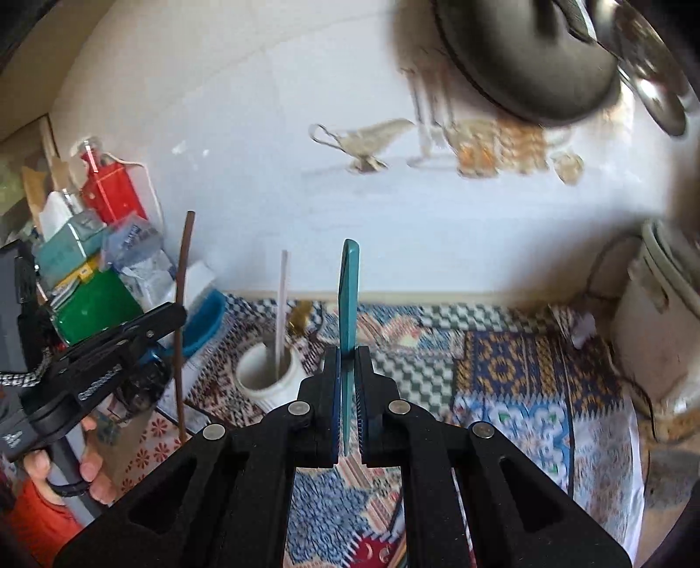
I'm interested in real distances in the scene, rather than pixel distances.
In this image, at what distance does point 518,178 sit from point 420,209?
0.475ft

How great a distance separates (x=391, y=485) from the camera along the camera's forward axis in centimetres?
25.2

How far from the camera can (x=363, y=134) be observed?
11.83 inches

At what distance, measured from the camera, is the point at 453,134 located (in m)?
0.267

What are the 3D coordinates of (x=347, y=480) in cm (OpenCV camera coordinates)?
(0.5, 23.3, 26.8)

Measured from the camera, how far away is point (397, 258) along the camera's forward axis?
1.350 ft

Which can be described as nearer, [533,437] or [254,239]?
[533,437]

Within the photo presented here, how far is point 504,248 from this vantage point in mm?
342

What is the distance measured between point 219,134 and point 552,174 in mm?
482

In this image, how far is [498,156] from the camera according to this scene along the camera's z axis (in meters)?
0.264

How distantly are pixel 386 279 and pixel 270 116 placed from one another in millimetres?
314

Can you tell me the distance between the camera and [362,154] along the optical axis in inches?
12.53

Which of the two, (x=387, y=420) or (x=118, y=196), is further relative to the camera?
(x=118, y=196)

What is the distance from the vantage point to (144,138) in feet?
1.185

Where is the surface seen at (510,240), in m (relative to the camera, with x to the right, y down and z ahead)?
(0.242, -0.069, 0.331)

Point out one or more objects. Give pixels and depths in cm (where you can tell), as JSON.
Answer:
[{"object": "patterned cloth", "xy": [503, 376], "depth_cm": 32.2}, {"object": "teal chopstick", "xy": [348, 297]}, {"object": "white cup", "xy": [267, 372], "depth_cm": 35.2}]

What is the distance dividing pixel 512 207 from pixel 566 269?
0.151 metres

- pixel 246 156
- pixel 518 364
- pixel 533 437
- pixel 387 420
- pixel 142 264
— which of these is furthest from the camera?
pixel 142 264
